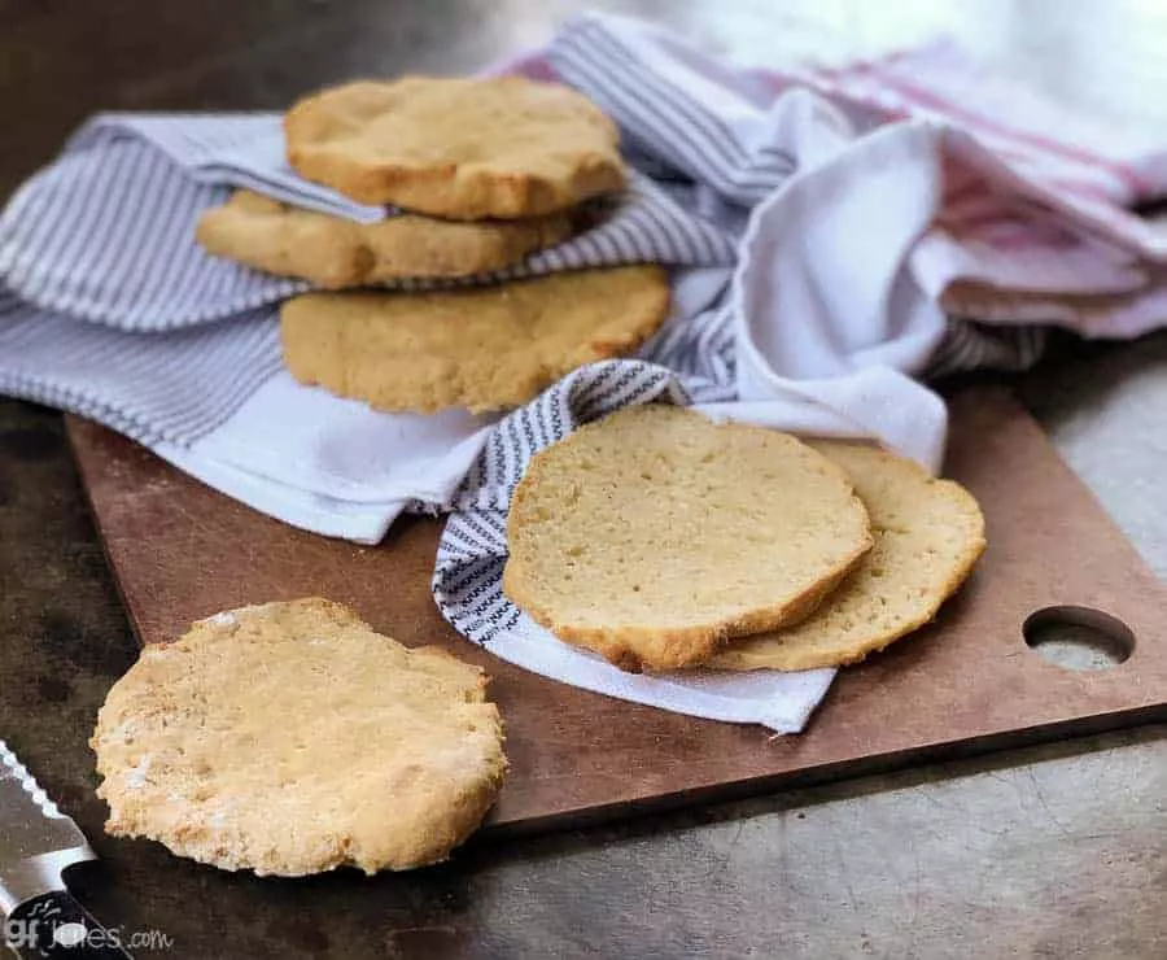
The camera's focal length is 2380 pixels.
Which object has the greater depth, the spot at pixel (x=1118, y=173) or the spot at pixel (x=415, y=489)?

the spot at pixel (x=1118, y=173)

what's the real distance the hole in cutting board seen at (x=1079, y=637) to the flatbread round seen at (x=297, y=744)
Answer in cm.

about 21.5cm

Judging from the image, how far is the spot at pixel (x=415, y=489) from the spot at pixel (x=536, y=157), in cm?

about 11.5cm

